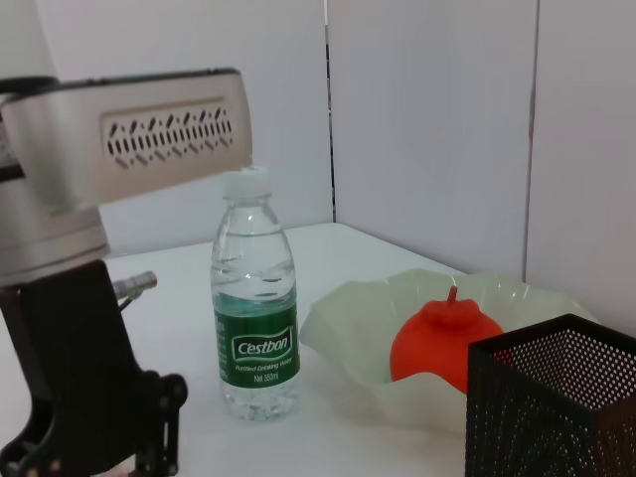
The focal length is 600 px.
How far off is the orange at (442, 343) from the fruit plate at (348, 329) (mm)? A rough figure will do.

The vector from the fruit plate at (348, 329) to the orange at (442, 343) has a length of 103 mm.

Would you say the fruit plate at (348, 329) is behind the spot at (66, 275), depth-wise, from the camera's view?

Yes

Depth estimate for the spot at (254, 271), please. [mm] A rough figure will do.

Along the camera's viewing axis, the spot at (254, 271) is 405 mm out.

